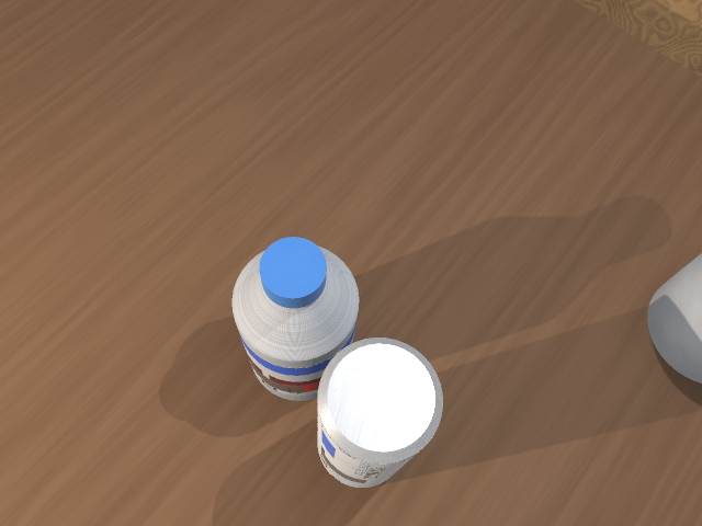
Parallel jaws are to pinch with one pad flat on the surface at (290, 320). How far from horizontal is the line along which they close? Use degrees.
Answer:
Roughly 35 deg
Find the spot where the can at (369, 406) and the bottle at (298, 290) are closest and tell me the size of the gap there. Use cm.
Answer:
Roughly 1 cm
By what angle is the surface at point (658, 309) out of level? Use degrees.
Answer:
Roughly 88 deg
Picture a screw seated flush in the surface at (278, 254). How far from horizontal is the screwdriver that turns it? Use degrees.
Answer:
Roughly 90 deg
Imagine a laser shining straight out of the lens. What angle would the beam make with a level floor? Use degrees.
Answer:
Roughly 66 deg
